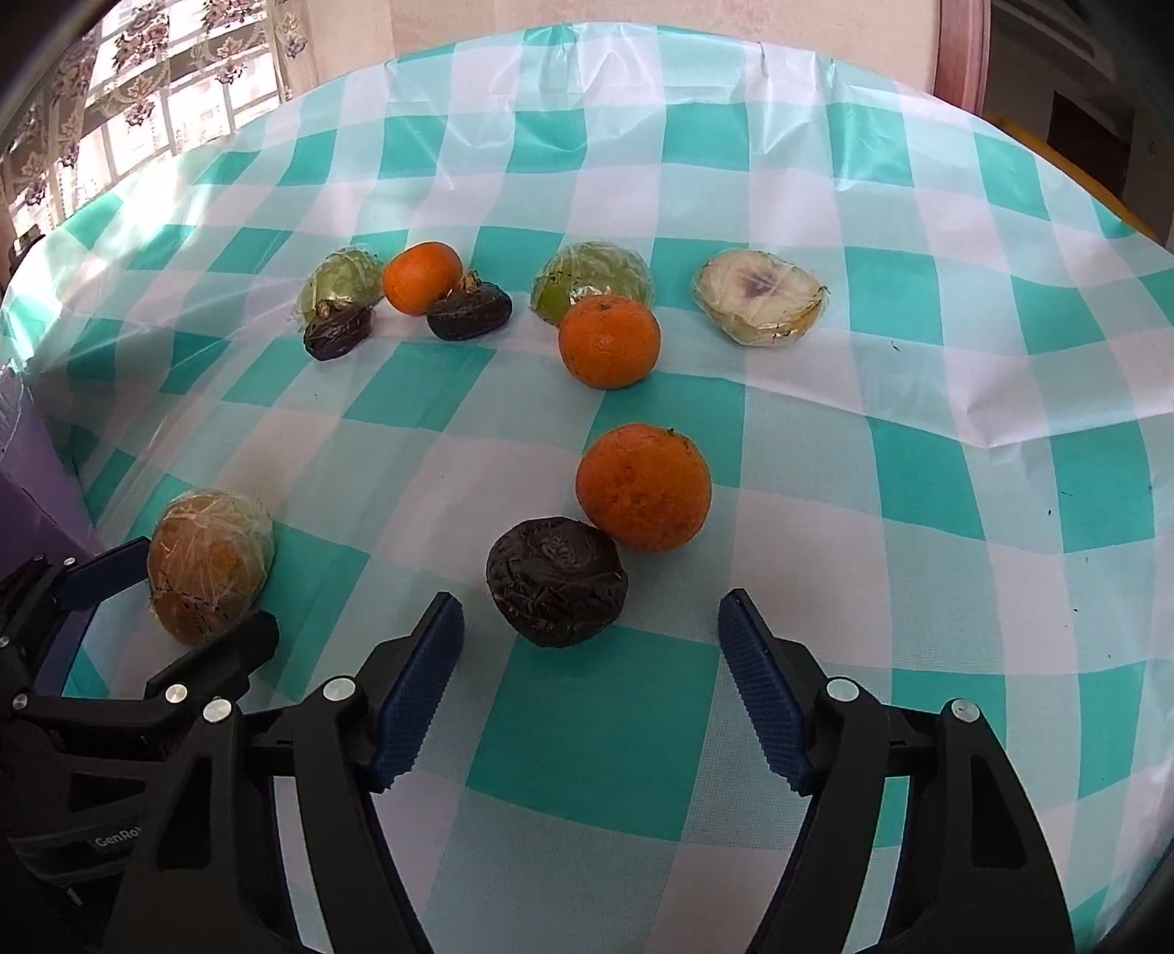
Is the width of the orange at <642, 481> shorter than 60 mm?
yep
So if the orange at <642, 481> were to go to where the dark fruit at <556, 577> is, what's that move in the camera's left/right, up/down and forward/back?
21 mm left, 23 mm down, 7 mm back
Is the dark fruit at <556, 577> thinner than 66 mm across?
yep
